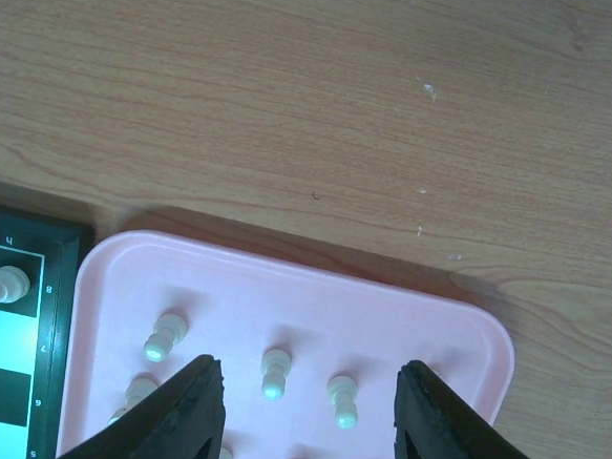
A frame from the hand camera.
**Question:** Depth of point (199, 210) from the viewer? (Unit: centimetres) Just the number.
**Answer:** 20.2

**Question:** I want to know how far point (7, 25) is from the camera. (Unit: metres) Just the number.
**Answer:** 0.183

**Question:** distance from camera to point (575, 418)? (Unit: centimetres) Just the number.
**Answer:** 22.7

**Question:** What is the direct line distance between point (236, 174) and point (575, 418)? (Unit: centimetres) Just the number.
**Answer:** 23.0

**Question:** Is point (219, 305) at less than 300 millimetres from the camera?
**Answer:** Yep

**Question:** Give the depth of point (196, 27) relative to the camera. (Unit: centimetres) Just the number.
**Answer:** 18.3

